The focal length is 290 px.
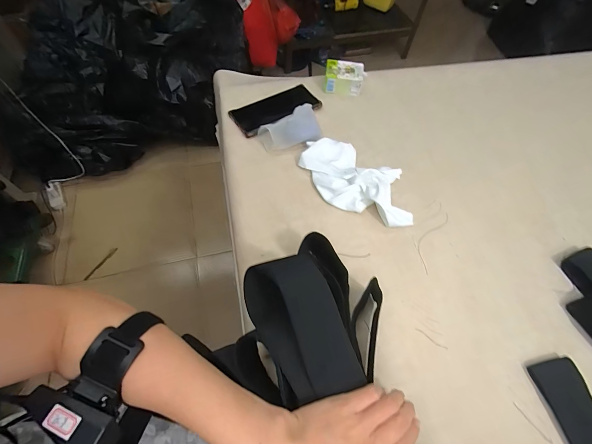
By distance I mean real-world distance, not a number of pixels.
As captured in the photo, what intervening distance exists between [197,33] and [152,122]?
16.59 inches

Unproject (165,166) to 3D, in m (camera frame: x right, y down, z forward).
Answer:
(-0.621, -0.266, 1.394)

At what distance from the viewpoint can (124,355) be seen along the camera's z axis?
0.237m

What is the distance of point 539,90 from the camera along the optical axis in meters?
0.617

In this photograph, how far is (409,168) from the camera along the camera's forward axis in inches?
19.85

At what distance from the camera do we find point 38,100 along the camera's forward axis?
43.33 inches

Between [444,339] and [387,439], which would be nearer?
[387,439]

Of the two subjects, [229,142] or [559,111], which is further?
[559,111]

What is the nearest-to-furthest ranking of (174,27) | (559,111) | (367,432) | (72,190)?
(367,432) → (559,111) → (174,27) → (72,190)

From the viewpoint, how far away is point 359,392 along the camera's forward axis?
265 millimetres

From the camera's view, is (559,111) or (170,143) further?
(170,143)

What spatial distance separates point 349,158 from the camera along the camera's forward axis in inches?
19.32

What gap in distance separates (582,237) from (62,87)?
5.545 ft

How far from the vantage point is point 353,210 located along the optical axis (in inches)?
17.71

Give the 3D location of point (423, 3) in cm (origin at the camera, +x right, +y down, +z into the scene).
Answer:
(75.8, -130.0, 174.4)

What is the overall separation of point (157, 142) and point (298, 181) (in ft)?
3.732

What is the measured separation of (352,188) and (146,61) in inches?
42.30

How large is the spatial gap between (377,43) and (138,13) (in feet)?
4.554

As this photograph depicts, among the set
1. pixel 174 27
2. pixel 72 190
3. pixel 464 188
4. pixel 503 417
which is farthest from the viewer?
pixel 72 190

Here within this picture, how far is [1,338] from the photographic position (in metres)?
0.215

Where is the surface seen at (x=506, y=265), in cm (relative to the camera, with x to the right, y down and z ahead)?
(29.9, 6.2, 41.8)

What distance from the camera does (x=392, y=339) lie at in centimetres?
35.8

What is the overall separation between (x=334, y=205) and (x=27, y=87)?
140.3 cm
